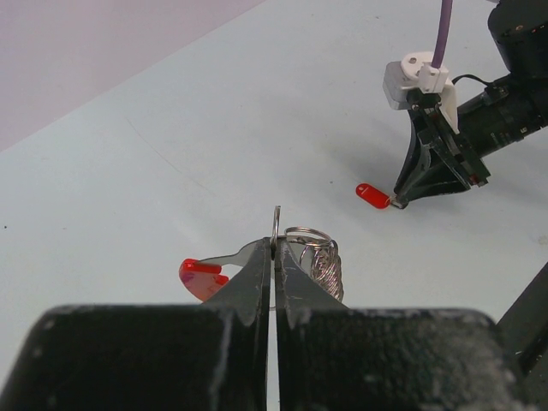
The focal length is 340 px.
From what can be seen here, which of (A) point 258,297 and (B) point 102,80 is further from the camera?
(B) point 102,80

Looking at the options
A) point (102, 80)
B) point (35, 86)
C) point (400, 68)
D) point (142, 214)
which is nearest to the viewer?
point (400, 68)

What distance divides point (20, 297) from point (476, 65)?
0.748 meters

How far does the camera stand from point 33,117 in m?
0.569

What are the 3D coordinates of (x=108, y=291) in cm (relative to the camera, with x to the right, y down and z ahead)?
(-20.6, 10.2, 40.6)

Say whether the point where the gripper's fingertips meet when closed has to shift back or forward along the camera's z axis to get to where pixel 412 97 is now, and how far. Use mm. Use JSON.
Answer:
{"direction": "forward", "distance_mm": 133}

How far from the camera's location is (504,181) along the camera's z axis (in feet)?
1.412

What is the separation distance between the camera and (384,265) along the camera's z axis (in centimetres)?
38.8

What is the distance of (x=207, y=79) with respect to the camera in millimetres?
606

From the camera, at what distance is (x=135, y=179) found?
1.642ft

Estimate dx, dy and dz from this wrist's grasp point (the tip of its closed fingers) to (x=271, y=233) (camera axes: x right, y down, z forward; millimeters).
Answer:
(-5, 14, 276)

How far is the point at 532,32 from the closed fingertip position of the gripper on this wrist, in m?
0.263

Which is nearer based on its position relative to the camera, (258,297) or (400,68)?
(258,297)

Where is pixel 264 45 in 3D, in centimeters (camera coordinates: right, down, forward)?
(-2.5, -31.2, 63.9)

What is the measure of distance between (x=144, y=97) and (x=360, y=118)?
0.383 m

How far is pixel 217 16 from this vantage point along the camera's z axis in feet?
2.215

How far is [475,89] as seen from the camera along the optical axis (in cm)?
51.8

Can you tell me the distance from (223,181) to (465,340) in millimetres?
460

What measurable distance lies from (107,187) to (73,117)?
7.63 inches

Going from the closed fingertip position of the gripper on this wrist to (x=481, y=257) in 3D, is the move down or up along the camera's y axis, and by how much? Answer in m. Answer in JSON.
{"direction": "down", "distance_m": 0.039}

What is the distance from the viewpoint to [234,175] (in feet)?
1.588

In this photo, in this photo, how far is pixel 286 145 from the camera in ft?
1.651

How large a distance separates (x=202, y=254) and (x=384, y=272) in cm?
22.1

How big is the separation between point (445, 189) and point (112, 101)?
0.566 metres

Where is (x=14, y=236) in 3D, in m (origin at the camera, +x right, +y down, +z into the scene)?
(-0.369, 0.040, 0.465)

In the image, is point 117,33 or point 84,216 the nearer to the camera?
point 84,216

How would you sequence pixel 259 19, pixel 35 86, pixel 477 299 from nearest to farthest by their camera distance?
pixel 477 299, pixel 35 86, pixel 259 19
